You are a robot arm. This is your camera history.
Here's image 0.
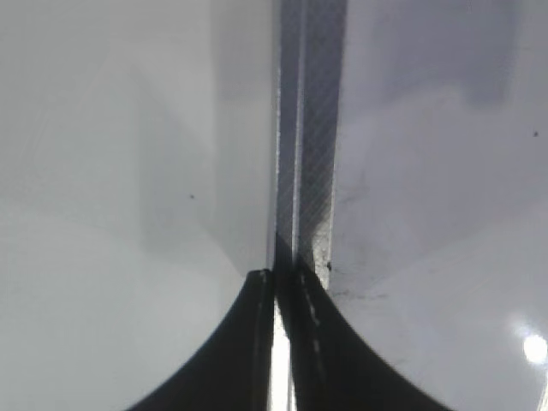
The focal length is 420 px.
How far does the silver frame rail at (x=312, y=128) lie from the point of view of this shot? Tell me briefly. It's about 11.0 cm away.
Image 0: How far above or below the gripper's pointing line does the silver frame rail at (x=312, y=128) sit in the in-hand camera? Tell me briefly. Jog 5.2 cm up.
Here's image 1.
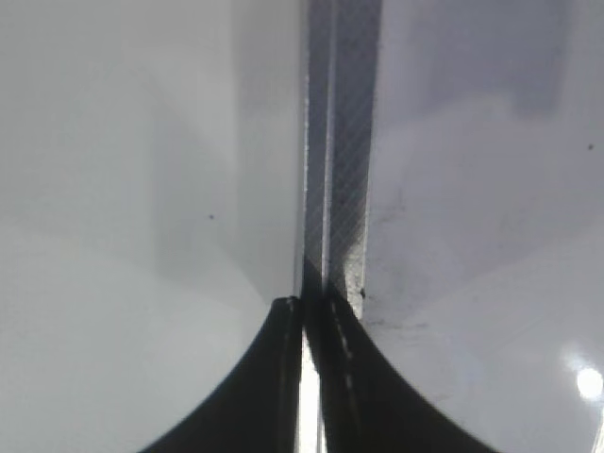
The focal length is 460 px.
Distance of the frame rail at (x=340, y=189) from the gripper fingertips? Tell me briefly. 4.2 cm in a straight line.
